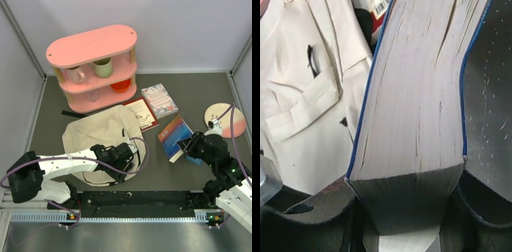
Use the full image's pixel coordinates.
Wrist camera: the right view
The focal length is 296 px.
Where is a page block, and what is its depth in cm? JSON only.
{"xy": [426, 63], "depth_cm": 9.3}
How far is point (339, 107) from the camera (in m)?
0.388
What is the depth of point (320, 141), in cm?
42.4
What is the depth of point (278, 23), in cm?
46.7
